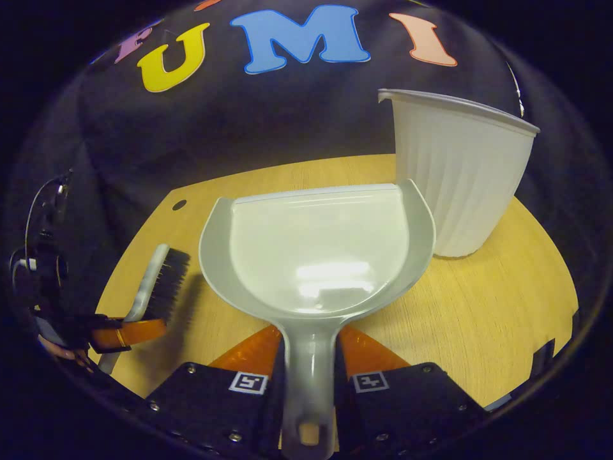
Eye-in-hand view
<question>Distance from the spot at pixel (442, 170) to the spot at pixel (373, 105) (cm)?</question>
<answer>38.1 centimeters.</answer>
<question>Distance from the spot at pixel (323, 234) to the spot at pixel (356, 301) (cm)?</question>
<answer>7.0 centimeters.</answer>
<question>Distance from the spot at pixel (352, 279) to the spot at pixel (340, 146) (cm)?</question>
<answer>47.7 centimeters.</answer>
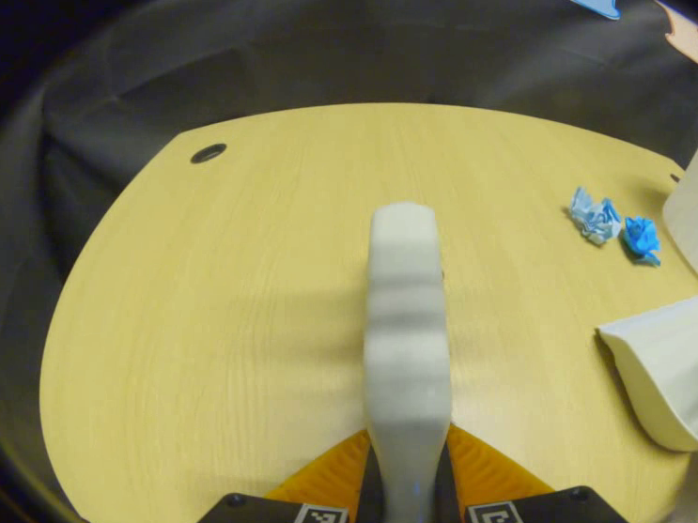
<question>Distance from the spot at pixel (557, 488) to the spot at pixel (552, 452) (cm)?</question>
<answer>3.2 centimeters.</answer>
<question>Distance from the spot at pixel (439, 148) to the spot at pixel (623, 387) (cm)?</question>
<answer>35.5 centimeters.</answer>
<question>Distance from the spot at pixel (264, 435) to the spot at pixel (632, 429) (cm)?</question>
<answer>26.0 centimeters.</answer>
